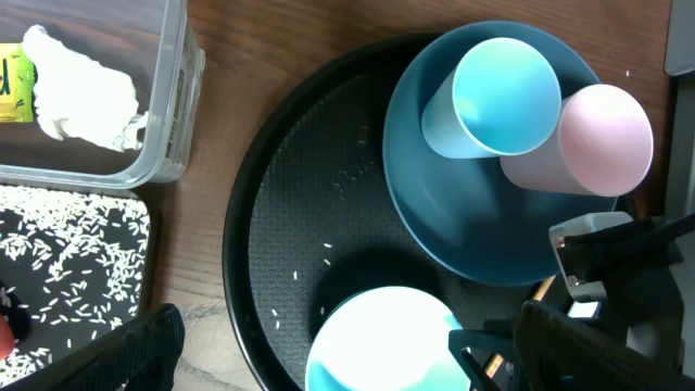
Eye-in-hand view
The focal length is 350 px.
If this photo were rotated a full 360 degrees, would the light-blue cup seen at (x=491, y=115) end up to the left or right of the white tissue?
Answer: Right.
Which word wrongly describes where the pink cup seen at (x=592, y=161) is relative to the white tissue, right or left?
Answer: Left.
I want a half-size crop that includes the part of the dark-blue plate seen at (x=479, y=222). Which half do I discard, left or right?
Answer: Left.
